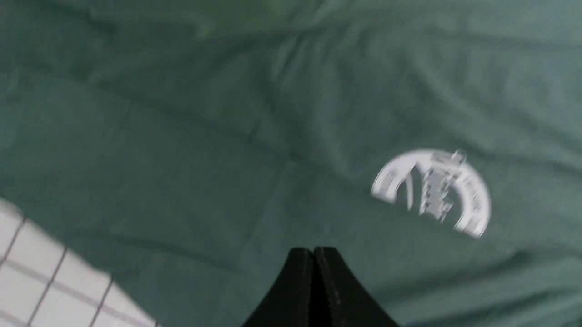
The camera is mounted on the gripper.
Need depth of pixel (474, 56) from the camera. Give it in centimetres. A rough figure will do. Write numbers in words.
thirty-two centimetres
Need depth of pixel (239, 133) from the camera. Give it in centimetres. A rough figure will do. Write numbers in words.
thirty-three centimetres
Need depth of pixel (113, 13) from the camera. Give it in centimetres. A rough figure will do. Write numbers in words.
thirty-seven centimetres
